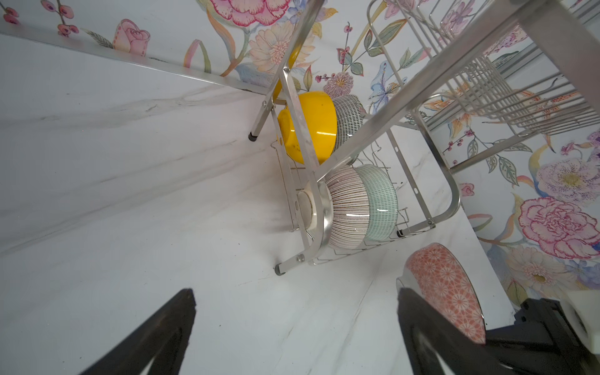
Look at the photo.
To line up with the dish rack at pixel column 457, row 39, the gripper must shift right.
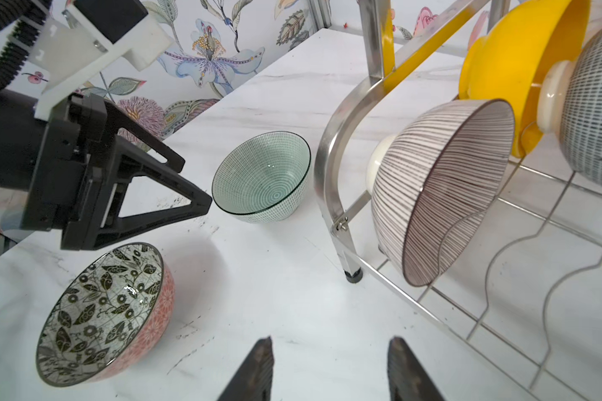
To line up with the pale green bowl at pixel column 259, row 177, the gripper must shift left.
